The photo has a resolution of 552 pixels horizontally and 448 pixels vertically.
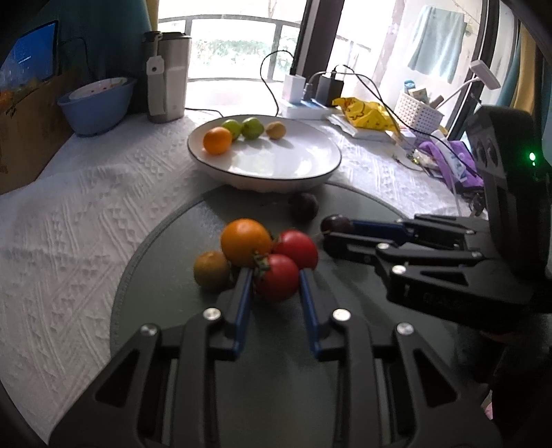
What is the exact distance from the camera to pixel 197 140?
8.62 inches

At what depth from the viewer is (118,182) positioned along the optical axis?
0.184 meters

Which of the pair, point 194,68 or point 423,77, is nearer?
point 423,77

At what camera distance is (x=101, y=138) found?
242mm

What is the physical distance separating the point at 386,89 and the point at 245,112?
2068 mm

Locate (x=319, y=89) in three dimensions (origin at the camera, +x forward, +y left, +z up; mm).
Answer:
(381, -97, 286)

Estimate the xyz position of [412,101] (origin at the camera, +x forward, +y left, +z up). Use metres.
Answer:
(0.347, -0.316, 0.278)

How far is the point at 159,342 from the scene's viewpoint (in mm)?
61

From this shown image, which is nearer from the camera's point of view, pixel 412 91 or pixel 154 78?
pixel 154 78

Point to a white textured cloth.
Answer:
[69, 214]

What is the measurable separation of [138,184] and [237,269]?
149 millimetres

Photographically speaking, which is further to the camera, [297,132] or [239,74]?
[239,74]

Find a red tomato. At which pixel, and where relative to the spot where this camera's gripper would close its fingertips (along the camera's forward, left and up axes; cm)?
(276, 281), offset (-2.3, -0.1, 0.4)

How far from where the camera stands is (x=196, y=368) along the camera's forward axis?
50 millimetres

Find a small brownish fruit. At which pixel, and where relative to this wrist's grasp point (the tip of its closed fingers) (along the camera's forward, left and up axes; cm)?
[211,269], offset (-1.1, 3.7, 0.7)

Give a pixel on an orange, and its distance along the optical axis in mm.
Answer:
[245, 241], 124 mm

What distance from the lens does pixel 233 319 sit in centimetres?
7.6

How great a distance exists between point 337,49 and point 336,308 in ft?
7.477

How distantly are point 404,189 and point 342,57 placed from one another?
6.828 ft

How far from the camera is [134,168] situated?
0.202 meters

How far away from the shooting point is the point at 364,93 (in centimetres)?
169.9
